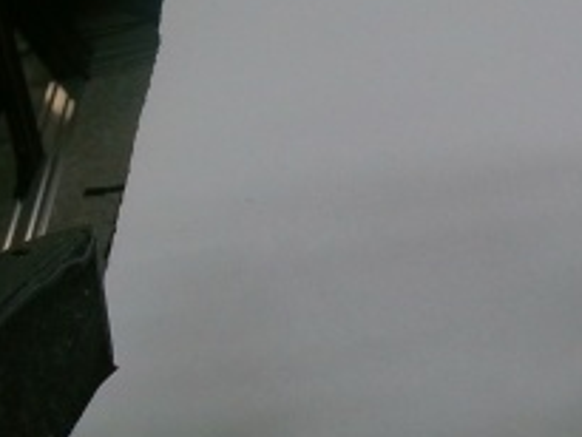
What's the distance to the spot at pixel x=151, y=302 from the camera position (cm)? 17.0 cm
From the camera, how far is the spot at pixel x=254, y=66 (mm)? 216 mm
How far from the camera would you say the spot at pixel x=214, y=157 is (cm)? 19.6 cm
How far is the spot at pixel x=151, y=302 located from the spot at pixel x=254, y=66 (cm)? 9.2 cm
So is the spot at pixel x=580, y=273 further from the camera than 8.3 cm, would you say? yes
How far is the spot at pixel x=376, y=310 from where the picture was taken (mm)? 149 mm
